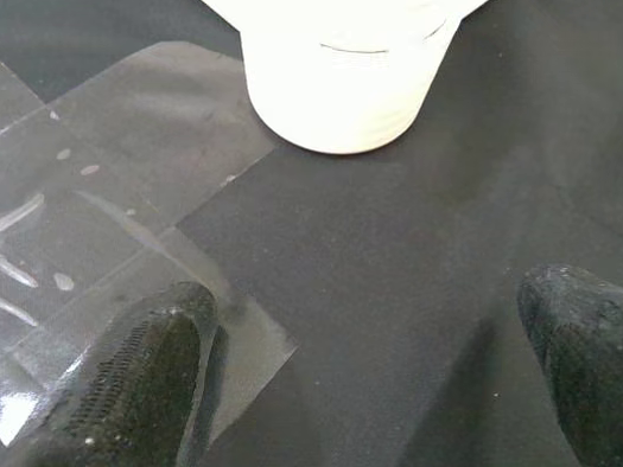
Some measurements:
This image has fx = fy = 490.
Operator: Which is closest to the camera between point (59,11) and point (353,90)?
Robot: point (353,90)
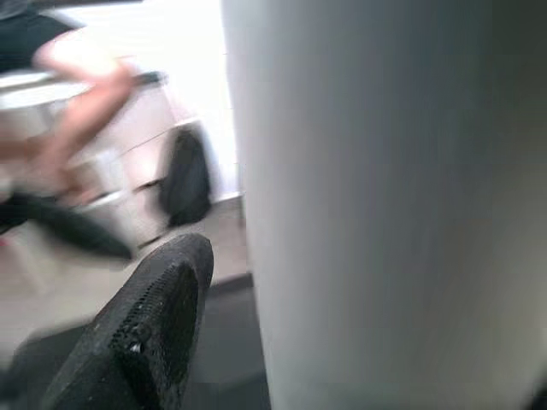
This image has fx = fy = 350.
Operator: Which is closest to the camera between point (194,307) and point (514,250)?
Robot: point (514,250)
